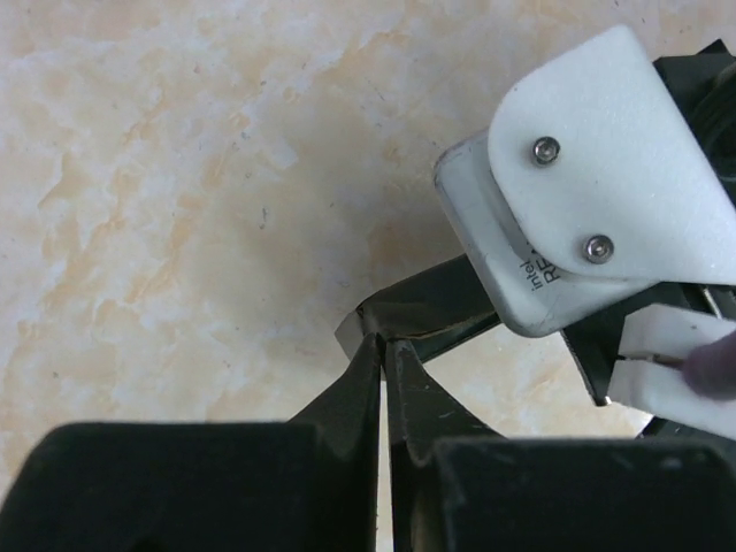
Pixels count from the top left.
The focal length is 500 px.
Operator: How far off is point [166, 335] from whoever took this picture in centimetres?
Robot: approx. 24.1 centimeters
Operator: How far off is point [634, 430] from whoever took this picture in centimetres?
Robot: approx. 27.2 centimeters
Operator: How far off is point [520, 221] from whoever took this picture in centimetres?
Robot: approx. 9.0 centimeters
